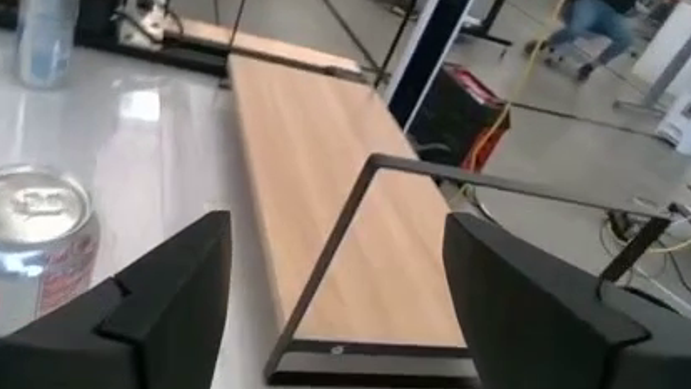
To line the gripper up with the silver-topped can @ (x=22, y=222), it needs to move 12.7 cm left.
The camera is separated from the silver-topped can @ (x=22, y=222) by 23.3 cm.
